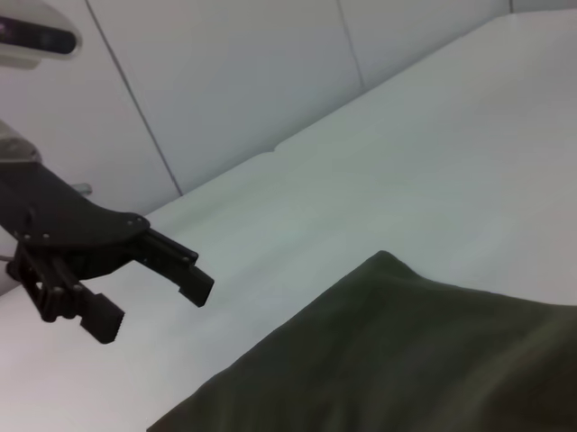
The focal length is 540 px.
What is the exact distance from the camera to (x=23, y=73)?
692 millimetres

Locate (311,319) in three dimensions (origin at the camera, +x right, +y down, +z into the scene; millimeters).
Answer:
(14, 84, 450)

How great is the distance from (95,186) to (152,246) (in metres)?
0.461

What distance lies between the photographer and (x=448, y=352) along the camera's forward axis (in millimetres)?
377

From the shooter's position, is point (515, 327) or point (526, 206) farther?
point (526, 206)

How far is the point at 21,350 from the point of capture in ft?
1.907

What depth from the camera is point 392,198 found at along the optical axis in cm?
59.5

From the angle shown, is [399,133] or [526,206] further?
[399,133]

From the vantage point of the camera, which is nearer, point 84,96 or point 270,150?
point 84,96

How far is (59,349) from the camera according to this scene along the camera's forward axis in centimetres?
55.6

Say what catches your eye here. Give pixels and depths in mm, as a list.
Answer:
- worktop [406, 161]: 669 mm

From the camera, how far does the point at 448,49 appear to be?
1023 mm

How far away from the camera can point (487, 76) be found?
828 millimetres

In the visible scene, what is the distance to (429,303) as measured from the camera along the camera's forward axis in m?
0.425

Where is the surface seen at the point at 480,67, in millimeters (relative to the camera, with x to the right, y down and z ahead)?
(298, -241, 879)

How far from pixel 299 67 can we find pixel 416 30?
25.6 cm

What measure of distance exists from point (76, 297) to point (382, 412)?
20.1 centimetres

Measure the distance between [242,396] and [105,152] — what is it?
1.594 feet
